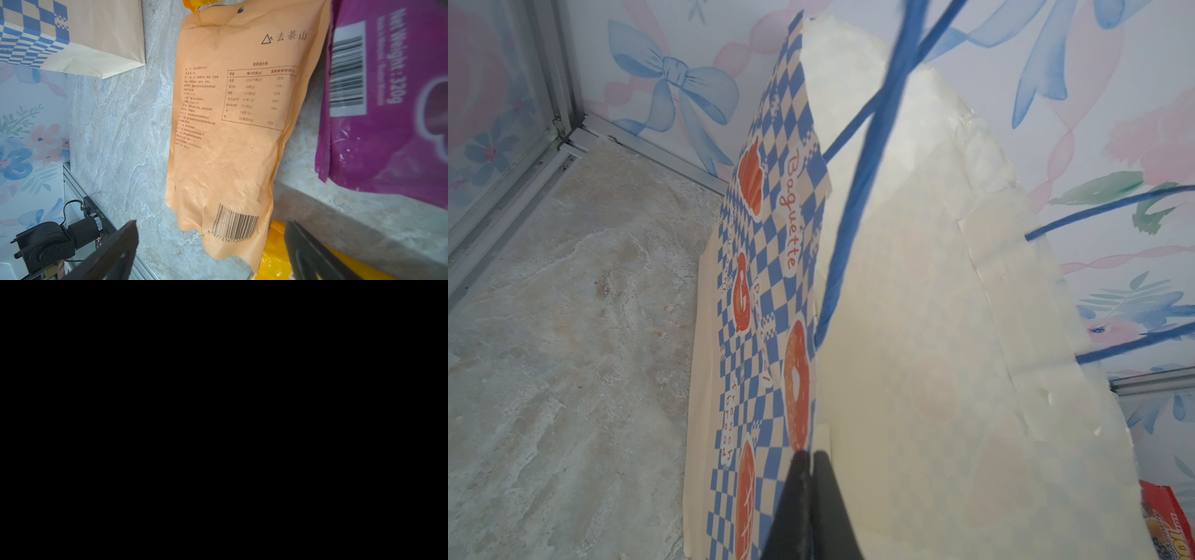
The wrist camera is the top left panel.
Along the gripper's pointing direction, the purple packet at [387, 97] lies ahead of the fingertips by 2.0 centimetres.
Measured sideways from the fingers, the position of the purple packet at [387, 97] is 8.9 centimetres to the right.
